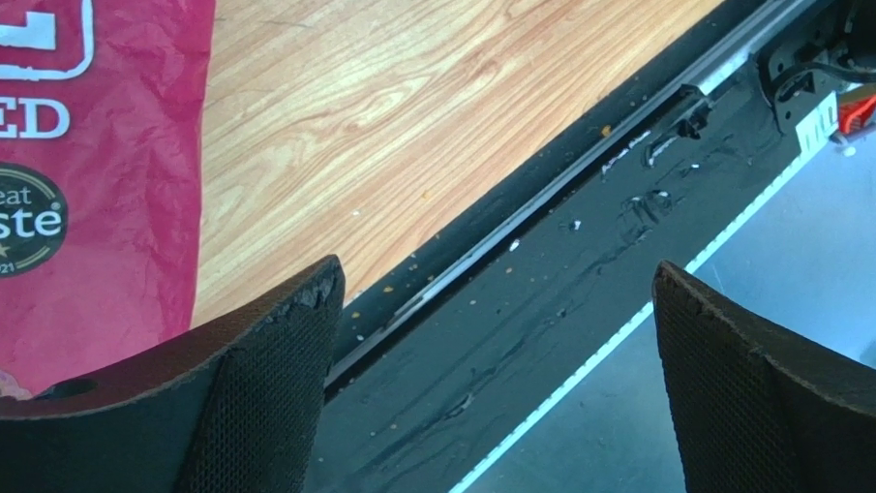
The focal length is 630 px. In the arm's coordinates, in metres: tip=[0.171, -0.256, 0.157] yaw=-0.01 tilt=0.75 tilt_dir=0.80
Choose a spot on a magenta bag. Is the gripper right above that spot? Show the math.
Magenta bag: at (41, 51)
Spot straight below the gripper: (309, 129)
Gap right in the image ≈ -0.084 m
Gap up in the image ≈ 0.045 m
Image right, in the arm's axes = (cos(yaw), sin(yaw)) = (cos(-0.01), sin(-0.01)) = (1.000, -0.010)
Image up, in the arm's axes = (-sin(yaw), cos(yaw)) = (0.010, 1.000)
Move = gap right × image right + gap up × image up = -0.084 × (1.000, -0.010) + 0.045 × (0.010, 1.000) = (-0.084, 0.046) m
Target = tip + move = (0.171, -0.256) + (-0.084, 0.046) = (0.087, -0.210) m
Distance to move = √((-0.084)² + 0.046²) = 0.096 m
Lined up (within 0.02 m)? 0.096 ≥ 0.02, so no
